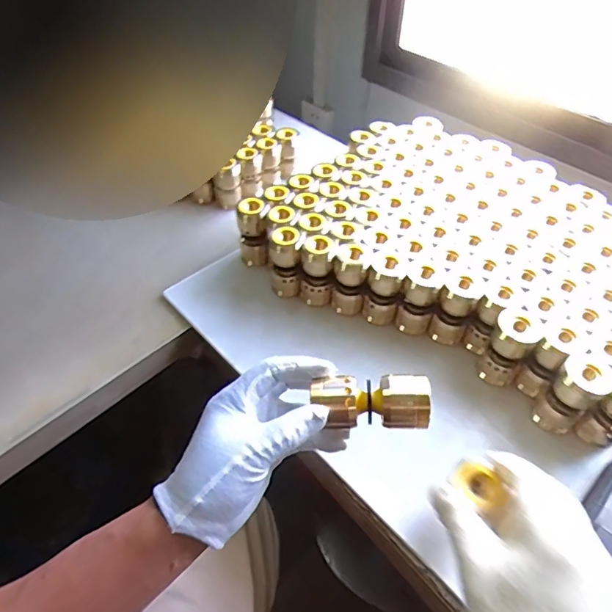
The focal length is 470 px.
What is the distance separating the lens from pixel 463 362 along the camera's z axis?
56.2 cm

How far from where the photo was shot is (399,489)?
0.504 meters

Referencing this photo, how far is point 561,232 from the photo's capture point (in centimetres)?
57.2

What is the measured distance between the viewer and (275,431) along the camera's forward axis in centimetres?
33.1

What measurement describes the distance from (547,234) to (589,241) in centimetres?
4.8

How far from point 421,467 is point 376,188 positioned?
35.7 cm

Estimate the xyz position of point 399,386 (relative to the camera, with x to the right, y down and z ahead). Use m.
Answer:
(0.071, 0.061, 0.354)

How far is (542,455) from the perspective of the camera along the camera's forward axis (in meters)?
0.485

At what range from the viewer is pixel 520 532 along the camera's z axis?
31.0 centimetres

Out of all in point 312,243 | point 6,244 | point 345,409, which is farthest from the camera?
point 6,244

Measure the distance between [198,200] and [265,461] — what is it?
533 millimetres

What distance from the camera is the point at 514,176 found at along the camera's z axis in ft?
2.124

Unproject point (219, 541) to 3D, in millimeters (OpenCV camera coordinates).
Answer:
(-61, 166, 331)

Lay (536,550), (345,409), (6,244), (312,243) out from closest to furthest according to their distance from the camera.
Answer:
(536,550)
(345,409)
(312,243)
(6,244)

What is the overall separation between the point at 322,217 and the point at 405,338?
183 millimetres

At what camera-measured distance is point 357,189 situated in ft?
2.068

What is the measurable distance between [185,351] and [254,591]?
294 millimetres

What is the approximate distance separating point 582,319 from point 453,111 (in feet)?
1.969

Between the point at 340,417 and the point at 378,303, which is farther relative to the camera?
the point at 378,303

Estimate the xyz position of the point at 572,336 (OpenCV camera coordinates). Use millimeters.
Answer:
(265, 30, 468)

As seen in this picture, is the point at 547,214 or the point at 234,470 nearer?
the point at 234,470

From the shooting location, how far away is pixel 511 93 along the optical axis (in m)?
0.913

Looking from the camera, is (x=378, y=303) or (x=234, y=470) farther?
(x=378, y=303)
